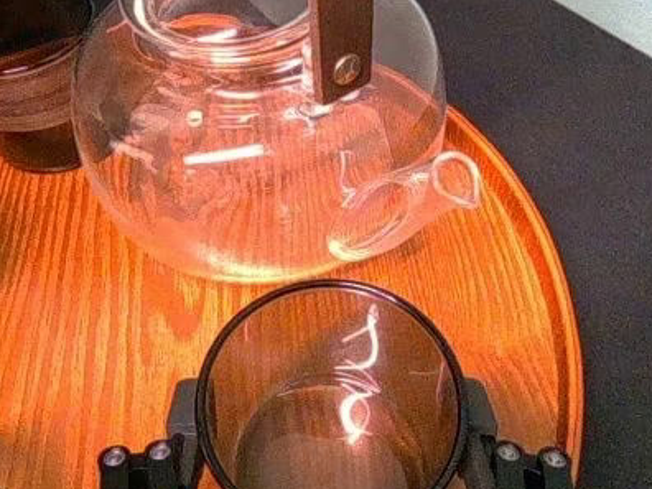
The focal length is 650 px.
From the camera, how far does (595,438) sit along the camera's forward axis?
214 millimetres

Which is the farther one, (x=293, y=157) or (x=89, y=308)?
(x=89, y=308)

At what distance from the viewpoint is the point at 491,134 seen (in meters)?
0.30

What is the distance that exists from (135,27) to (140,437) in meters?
0.14

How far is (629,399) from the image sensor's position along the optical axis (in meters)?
0.22

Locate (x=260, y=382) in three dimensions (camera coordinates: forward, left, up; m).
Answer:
(0.197, 0.020, -0.041)

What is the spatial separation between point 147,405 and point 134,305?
0.04 metres

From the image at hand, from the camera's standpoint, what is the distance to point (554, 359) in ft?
0.74

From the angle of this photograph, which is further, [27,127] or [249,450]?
[27,127]

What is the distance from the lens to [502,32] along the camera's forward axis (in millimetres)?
342

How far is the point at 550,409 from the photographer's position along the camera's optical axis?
21.6 centimetres

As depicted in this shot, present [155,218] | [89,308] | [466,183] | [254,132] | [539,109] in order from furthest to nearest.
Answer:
[539,109] → [89,308] → [155,218] → [254,132] → [466,183]

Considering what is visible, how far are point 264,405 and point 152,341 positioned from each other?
6.1 centimetres

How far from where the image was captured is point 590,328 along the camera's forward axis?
238 mm

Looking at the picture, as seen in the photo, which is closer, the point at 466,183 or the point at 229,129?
the point at 466,183

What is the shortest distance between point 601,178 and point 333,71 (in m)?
0.15

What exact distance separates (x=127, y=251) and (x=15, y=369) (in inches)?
2.43

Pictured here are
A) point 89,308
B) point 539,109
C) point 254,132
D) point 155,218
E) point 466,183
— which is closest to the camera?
point 466,183

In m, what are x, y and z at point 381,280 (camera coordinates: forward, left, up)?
(0.252, -0.021, -0.014)

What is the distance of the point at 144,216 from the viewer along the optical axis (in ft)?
0.74

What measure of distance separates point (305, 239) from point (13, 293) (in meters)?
0.13

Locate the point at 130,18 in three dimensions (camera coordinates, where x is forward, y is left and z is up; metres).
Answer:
(0.211, 0.066, 0.076)

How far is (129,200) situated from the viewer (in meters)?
0.23
